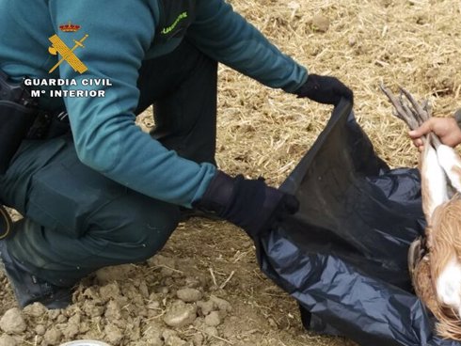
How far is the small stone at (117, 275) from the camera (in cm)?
276.0
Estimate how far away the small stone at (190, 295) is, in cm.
271.5
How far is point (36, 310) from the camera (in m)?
2.590
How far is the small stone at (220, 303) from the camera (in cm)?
271.9
